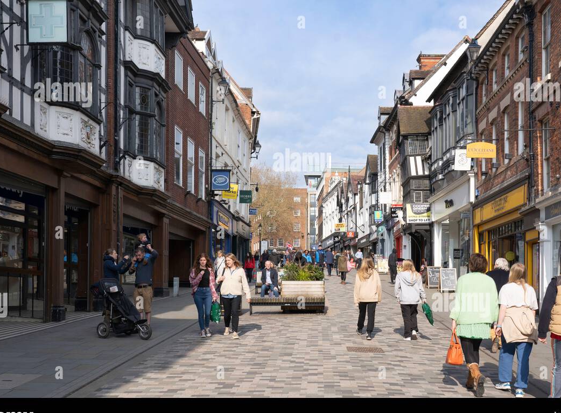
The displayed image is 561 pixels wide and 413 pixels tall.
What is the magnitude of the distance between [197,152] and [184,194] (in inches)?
142

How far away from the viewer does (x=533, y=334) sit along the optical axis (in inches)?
337

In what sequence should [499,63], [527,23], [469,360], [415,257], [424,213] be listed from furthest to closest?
[415,257]
[424,213]
[499,63]
[527,23]
[469,360]

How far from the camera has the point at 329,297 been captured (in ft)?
89.3

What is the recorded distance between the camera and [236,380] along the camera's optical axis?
9.34 metres

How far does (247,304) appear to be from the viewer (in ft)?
77.3

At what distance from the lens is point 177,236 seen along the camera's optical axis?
30.8 metres

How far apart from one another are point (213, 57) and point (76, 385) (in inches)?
1340

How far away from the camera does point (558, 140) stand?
17.9 meters

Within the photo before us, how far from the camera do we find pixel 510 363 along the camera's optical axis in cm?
886

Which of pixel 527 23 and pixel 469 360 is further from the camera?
pixel 527 23

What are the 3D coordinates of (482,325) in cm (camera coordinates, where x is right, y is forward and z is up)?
(261, 901, -154)

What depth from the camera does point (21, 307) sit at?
57.5ft

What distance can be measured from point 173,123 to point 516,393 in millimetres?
20830

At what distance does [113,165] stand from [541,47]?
12.7m

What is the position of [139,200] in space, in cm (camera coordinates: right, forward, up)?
(-457, 2287, 20)

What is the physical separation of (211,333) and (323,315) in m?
5.05

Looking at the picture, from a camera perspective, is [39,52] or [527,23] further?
[527,23]

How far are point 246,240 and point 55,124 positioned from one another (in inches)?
1651

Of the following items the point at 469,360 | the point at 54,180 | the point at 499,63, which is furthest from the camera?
the point at 499,63

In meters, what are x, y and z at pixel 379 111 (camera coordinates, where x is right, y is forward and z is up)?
(8.30, 58.02, 7.90)

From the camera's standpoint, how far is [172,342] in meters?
13.7

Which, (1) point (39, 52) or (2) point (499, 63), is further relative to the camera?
(2) point (499, 63)
